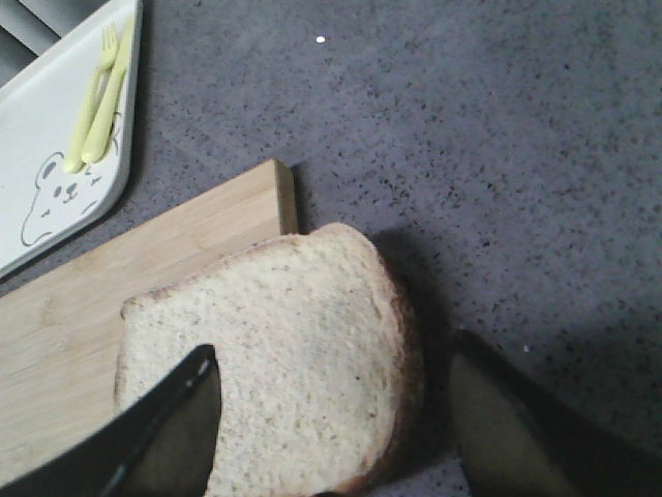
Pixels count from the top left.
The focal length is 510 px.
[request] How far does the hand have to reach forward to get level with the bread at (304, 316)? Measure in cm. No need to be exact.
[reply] 7
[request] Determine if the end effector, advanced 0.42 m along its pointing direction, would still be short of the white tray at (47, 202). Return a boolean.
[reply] False
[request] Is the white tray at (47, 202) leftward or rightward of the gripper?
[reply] left
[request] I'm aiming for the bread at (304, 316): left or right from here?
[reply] left
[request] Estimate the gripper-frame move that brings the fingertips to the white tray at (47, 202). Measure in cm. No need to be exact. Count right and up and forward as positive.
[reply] -23, -5, 29
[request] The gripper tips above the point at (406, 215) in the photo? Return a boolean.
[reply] False
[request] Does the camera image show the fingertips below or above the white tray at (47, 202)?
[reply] Below
